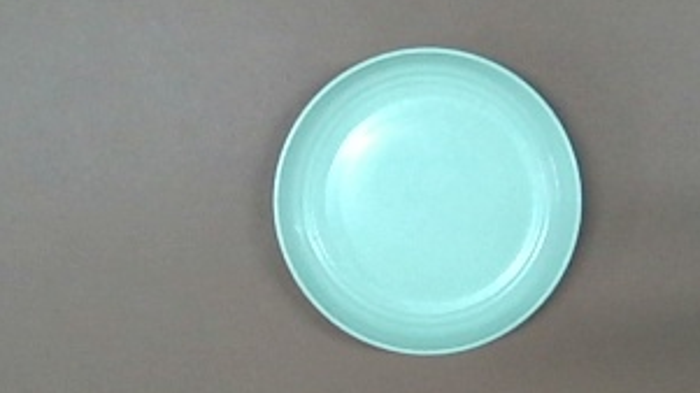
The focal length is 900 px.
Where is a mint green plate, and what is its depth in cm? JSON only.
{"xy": [429, 177], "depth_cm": 60.6}
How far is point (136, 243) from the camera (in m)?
0.615
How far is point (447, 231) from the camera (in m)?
0.608
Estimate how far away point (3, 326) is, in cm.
62.2
